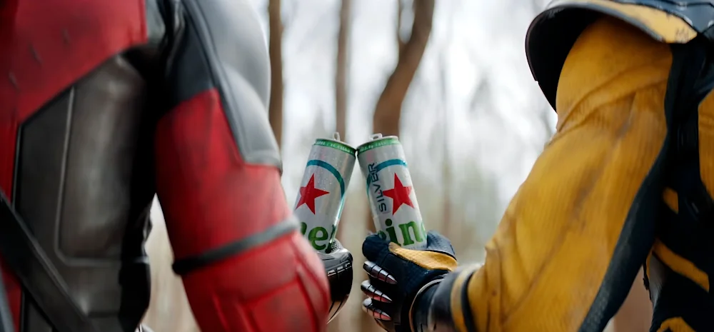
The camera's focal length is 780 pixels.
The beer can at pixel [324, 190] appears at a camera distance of 0.940 metres.
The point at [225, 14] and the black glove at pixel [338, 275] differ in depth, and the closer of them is the point at [225, 14].
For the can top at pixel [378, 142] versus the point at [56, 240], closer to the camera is the point at [56, 240].
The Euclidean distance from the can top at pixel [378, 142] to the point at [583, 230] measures 0.345 metres.
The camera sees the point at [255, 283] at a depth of 0.635 metres.
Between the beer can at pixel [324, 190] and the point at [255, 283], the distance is 0.316 metres.
